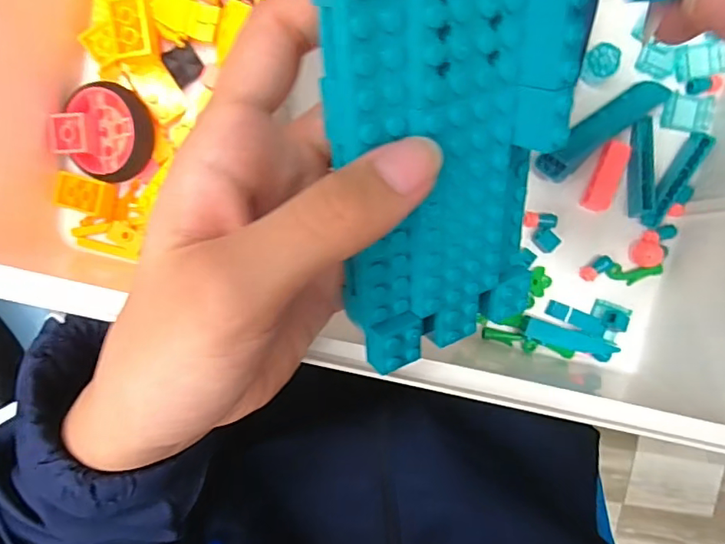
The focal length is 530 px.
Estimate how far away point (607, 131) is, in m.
0.246
